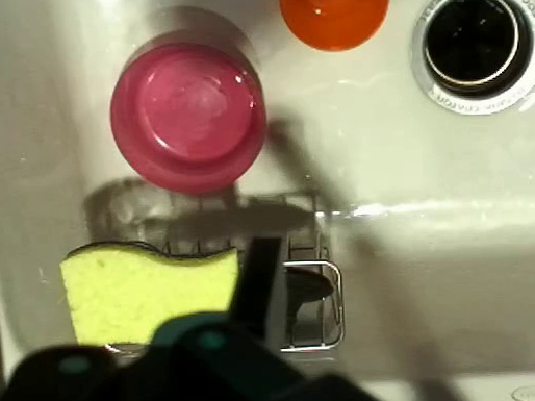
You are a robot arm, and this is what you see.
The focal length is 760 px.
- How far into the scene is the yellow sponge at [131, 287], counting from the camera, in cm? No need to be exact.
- 50 centimeters
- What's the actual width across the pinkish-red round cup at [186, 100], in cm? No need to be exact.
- 12 centimeters
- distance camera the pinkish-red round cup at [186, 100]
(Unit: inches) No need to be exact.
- 25 inches
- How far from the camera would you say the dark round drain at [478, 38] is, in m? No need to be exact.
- 0.63 meters
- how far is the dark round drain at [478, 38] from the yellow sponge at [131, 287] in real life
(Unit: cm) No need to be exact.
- 34 centimeters
